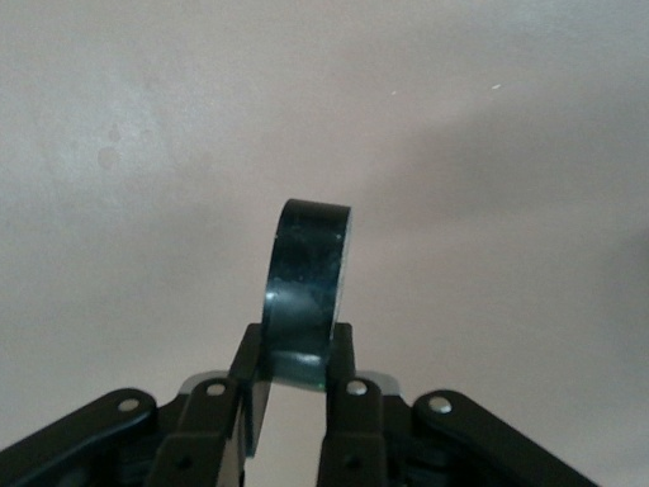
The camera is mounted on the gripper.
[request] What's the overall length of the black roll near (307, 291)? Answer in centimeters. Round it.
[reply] 5 centimeters.
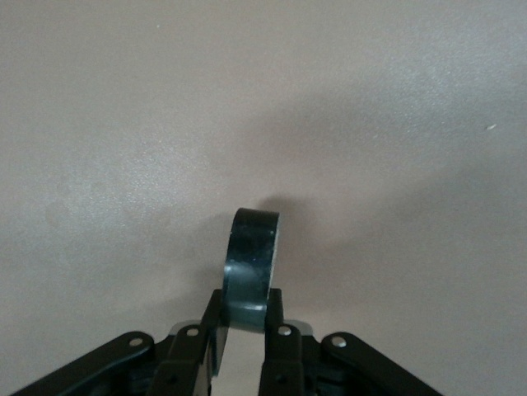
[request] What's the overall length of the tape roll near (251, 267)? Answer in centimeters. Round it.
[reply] 5 centimeters.
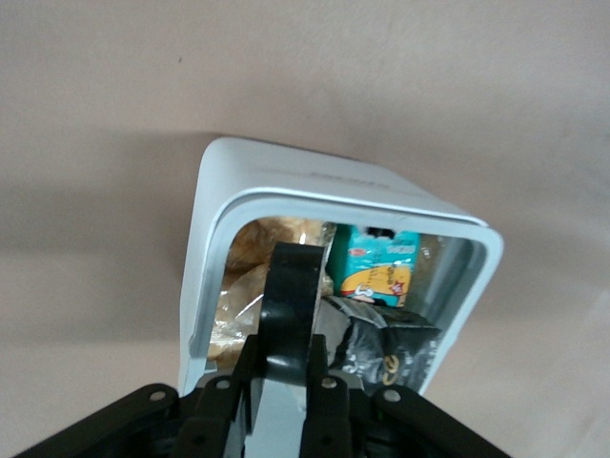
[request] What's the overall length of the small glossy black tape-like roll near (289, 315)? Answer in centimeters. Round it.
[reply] 5 centimeters.
